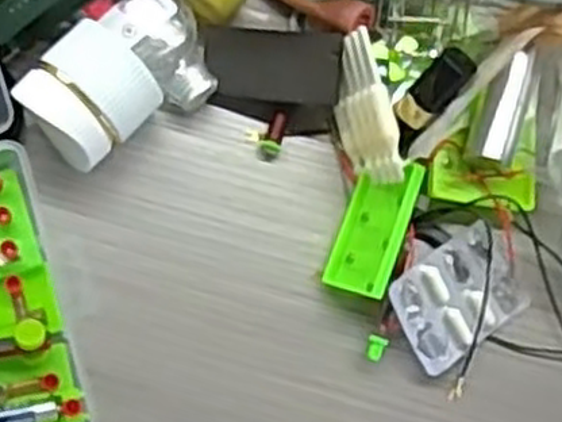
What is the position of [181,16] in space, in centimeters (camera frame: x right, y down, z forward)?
(-5.7, -10.9, 53.8)

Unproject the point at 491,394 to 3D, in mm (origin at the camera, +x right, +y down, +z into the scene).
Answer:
(112, 98, 553)

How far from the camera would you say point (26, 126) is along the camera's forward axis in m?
0.537

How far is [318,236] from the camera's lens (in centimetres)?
55.2

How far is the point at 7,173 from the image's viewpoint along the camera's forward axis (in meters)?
0.520

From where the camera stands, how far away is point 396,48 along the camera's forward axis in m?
0.528

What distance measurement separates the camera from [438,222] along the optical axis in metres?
0.554

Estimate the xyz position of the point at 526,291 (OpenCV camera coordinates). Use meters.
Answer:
(0.133, 0.043, 0.560)

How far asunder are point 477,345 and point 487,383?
0.022 metres

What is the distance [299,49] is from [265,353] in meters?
0.171

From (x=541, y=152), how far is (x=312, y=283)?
146mm

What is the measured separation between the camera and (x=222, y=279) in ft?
1.750

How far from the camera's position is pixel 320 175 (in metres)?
0.563

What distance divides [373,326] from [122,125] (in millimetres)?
176

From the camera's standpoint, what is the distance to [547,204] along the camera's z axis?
553 millimetres

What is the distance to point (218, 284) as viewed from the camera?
20.95 inches

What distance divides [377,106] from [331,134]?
0.056 metres
